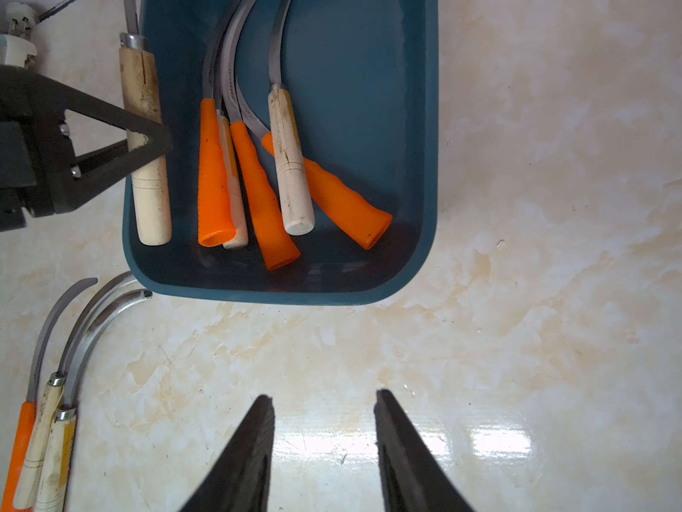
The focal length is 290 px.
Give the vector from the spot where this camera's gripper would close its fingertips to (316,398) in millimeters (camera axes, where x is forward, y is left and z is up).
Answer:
(161, 18, -70)

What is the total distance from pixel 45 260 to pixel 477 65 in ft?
1.80

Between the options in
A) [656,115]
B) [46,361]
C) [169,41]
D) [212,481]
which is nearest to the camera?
[212,481]

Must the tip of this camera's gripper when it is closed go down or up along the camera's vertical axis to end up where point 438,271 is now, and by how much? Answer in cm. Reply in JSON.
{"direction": "up", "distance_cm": 3.7}

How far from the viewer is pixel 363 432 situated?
24.6cm

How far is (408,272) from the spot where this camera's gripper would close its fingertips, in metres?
0.10

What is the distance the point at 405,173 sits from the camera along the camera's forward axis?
0.24 metres

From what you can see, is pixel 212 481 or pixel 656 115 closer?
pixel 212 481

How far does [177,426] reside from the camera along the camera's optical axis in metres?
0.29

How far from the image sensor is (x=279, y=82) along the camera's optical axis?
0.28 metres

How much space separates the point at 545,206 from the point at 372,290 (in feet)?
0.50

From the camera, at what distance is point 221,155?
0.26 metres

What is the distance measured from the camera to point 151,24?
0.26 meters

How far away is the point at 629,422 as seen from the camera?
205 millimetres

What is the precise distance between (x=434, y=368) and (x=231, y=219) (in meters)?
0.20

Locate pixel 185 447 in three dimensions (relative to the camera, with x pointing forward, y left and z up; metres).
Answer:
(0.286, 0.159, -0.180)

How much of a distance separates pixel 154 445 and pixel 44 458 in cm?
14.1

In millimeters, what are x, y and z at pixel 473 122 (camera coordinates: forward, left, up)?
(240, -109, 103)

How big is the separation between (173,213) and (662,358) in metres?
0.40

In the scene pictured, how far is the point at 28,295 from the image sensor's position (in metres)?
0.36

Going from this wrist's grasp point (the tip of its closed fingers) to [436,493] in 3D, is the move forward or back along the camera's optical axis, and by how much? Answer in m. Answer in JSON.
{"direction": "back", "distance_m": 0.036}

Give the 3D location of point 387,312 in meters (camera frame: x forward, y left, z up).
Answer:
(0.248, -0.039, -0.044)

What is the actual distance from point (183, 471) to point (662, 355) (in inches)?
15.92

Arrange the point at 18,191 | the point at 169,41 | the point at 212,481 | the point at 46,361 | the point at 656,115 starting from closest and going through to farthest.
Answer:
1. the point at 212,481
2. the point at 18,191
3. the point at 656,115
4. the point at 169,41
5. the point at 46,361

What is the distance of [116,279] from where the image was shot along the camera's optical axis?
0.33m

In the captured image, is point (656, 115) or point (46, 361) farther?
point (46, 361)

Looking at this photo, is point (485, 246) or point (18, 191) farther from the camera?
point (485, 246)
